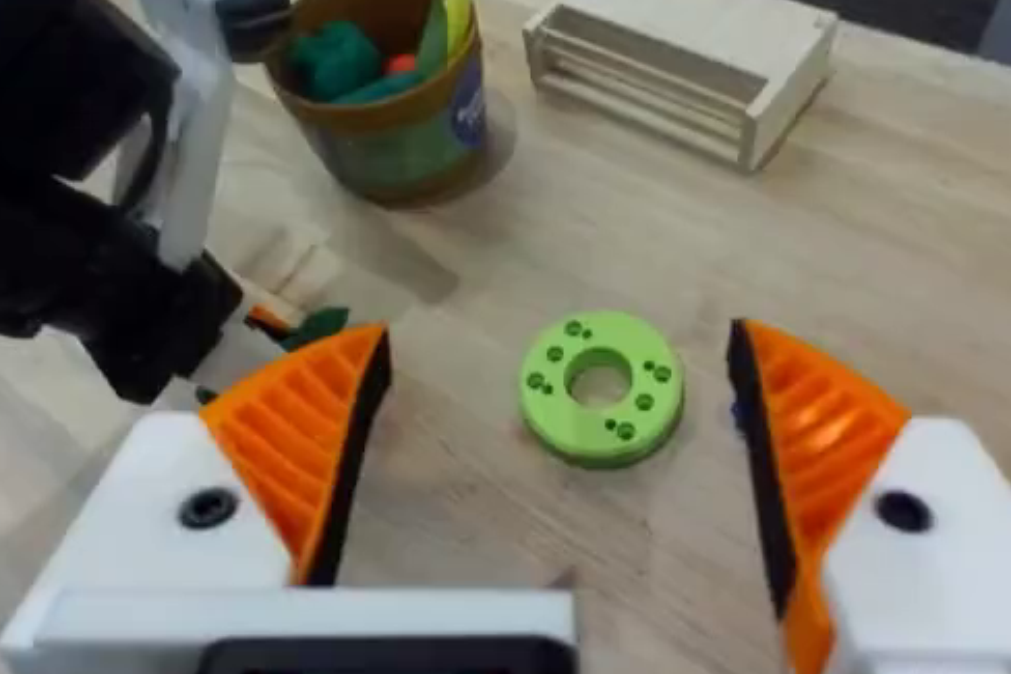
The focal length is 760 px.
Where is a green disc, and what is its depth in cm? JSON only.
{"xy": [601, 436], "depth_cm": 39.4}
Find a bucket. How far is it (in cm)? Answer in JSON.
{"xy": [398, 146], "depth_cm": 47.2}
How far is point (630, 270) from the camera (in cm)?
47.5
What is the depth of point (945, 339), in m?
0.422
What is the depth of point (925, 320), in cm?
43.0
